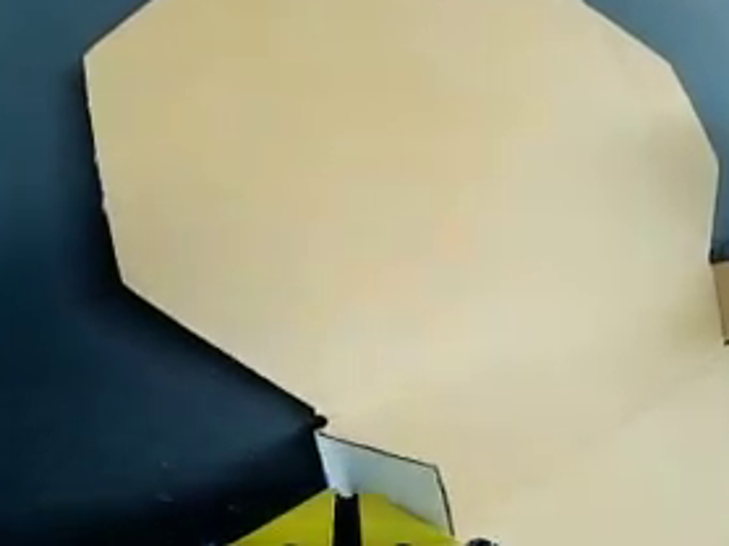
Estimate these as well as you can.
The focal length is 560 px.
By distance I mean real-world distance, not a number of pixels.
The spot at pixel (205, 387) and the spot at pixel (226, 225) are 38 millimeters apart.
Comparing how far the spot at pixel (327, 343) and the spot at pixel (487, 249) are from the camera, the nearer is the spot at pixel (327, 343).
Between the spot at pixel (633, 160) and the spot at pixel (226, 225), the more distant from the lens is the spot at pixel (633, 160).
